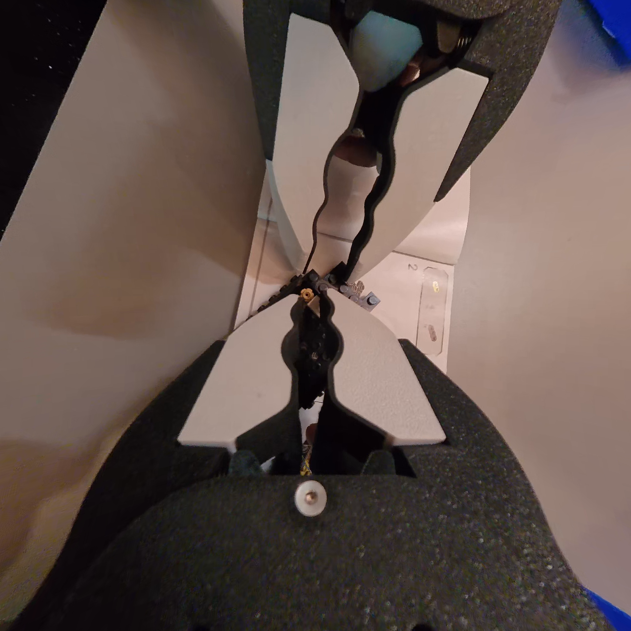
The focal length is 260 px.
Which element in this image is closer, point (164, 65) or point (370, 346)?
point (370, 346)

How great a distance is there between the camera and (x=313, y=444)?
14.3 centimetres

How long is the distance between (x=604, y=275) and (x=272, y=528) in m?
0.27

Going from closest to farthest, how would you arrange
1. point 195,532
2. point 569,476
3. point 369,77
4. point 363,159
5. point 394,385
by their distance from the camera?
point 195,532
point 394,385
point 369,77
point 363,159
point 569,476

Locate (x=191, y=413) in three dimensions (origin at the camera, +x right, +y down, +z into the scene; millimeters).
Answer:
(-33, 26, 70)

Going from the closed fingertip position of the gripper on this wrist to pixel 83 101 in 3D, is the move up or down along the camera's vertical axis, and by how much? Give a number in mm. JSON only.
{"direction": "up", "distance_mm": 113}

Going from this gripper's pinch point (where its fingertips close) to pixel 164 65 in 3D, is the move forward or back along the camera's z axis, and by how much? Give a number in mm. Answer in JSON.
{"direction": "forward", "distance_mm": 19}

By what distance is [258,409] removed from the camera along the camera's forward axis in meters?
0.07

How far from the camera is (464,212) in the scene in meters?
0.18

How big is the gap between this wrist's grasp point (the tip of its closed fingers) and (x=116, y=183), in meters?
0.13

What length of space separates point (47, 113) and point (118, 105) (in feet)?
0.12

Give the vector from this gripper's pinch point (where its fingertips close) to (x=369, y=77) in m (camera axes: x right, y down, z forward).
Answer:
(0.023, -0.086, -0.038)

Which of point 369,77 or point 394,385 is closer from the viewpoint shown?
point 394,385

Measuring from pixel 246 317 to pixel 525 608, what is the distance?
0.446 ft

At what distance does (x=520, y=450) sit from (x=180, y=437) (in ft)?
0.64

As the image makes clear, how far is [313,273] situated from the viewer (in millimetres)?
146

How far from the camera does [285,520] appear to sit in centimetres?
4.7

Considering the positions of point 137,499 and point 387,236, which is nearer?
point 137,499

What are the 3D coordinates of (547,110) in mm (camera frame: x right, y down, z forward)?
(180, -159, 206)

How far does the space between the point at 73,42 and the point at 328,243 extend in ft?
0.63

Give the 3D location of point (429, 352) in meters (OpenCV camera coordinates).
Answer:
(0.070, 0.023, 0.163)

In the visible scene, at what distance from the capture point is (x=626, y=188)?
0.21 meters

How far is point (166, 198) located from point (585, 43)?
1.180 feet

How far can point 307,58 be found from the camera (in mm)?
85

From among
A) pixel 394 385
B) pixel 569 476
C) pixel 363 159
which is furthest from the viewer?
pixel 569 476

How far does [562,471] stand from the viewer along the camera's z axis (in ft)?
0.54

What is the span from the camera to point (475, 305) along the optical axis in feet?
0.57
